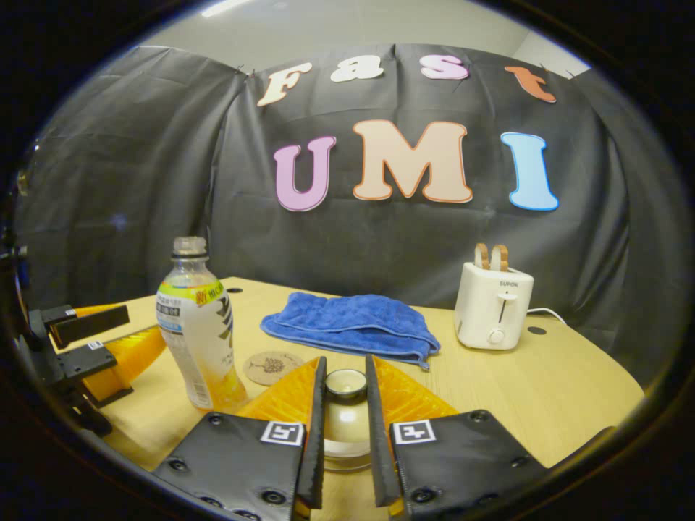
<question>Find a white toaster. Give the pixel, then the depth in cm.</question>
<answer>(493, 308), 35.0 centimetres</answer>
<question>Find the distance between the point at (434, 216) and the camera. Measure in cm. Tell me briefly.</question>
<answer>65.7 centimetres, roughly.</answer>
